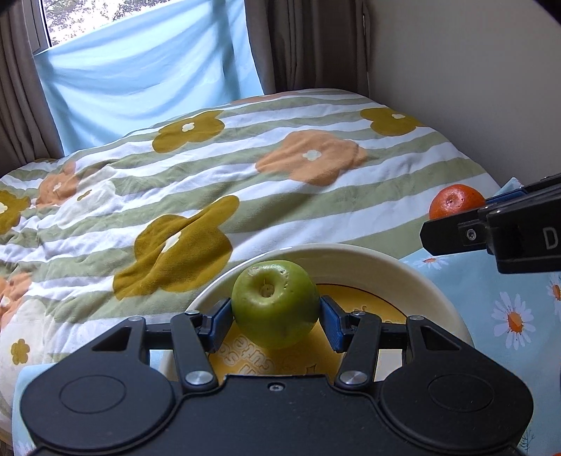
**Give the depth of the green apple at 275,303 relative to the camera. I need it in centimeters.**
About 12.8 centimeters from the camera.

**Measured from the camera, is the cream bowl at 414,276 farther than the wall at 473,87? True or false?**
False

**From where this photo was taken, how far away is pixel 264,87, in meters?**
Roughly 1.170 meters.

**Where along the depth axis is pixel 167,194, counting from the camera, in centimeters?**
The depth is 62.3 centimeters.

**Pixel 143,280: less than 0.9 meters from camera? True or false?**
True

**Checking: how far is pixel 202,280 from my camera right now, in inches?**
Roughly 17.1 inches.

